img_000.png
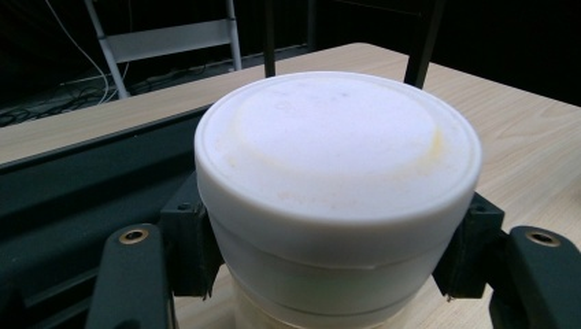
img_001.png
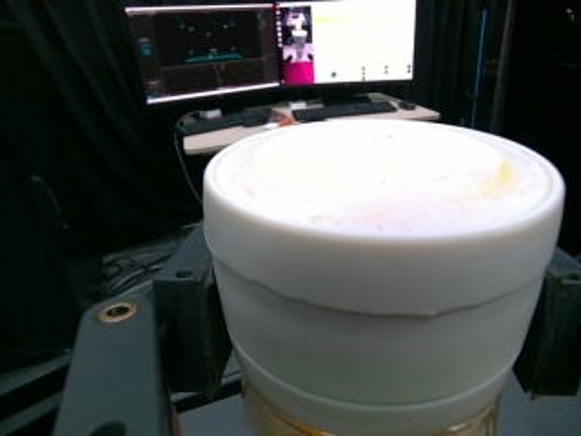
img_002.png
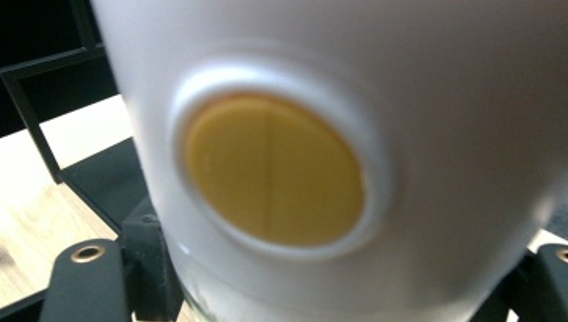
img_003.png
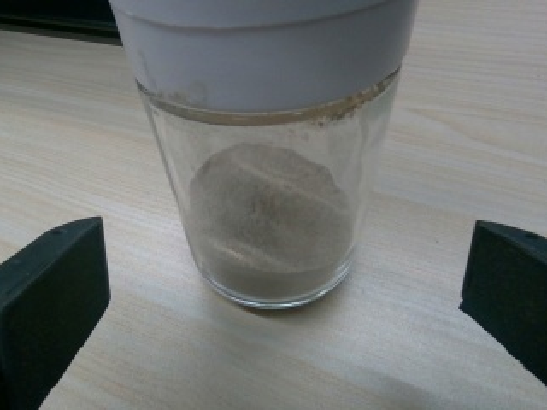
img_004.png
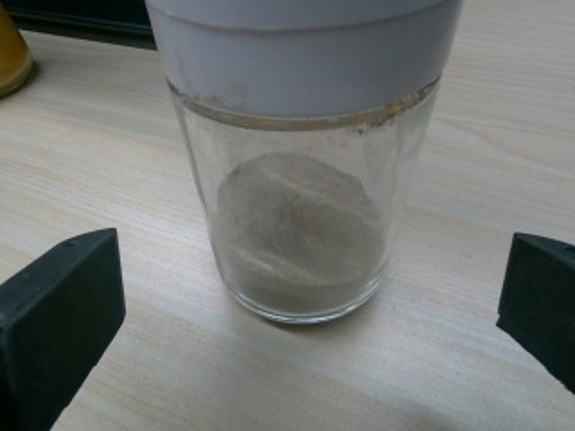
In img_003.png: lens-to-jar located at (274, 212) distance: 11cm.
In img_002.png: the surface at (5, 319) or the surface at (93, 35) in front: The surface at (5, 319).
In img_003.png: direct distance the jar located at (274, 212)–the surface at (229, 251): 3cm.
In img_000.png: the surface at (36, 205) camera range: 22cm.
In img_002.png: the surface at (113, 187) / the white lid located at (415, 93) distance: 39cm.
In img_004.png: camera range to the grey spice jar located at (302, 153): 9cm.
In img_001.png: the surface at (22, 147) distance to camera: 123cm.
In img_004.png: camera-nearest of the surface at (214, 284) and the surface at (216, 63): The surface at (216, 63).
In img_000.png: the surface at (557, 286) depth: 5cm.
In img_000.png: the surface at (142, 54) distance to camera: 167cm.
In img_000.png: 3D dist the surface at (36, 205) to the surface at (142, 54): 172cm.
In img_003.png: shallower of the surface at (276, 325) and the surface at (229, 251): The surface at (229, 251).
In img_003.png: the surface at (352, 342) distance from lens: 14cm.
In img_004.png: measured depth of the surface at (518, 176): 21cm.
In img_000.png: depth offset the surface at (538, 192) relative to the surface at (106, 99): -155cm.
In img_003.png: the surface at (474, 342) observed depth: 14cm.
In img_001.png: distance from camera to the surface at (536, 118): 125cm.
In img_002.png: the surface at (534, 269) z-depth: 7cm.
